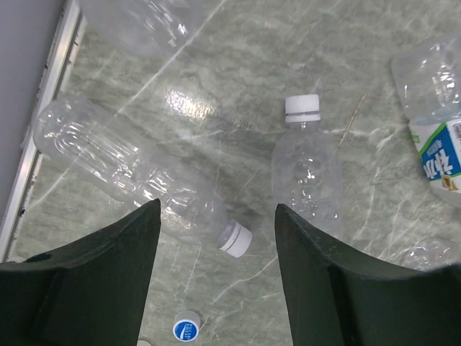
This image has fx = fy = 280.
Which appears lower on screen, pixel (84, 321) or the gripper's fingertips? Pixel (84, 321)
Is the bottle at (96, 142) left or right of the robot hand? Left
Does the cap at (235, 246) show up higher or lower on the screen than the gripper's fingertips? Lower
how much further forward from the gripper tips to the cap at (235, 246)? Roughly 37 mm
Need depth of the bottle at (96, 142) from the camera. Roughly 281 mm
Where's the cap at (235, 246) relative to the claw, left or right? Right
